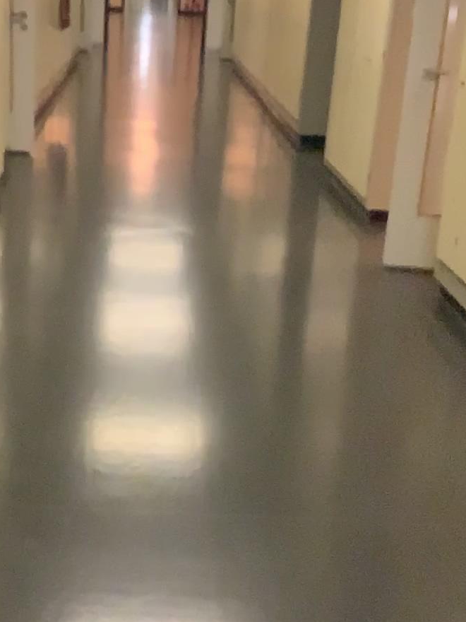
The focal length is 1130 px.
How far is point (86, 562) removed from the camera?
277 centimetres

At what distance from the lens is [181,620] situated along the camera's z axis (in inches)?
100

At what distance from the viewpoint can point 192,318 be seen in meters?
4.69

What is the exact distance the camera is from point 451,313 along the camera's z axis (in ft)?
16.7

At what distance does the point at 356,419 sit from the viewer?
3.79 m

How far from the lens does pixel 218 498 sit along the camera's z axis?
3157 mm

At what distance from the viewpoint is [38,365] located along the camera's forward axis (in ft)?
13.2

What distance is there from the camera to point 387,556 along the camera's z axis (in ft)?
9.53

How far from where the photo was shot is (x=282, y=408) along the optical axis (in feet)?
12.6
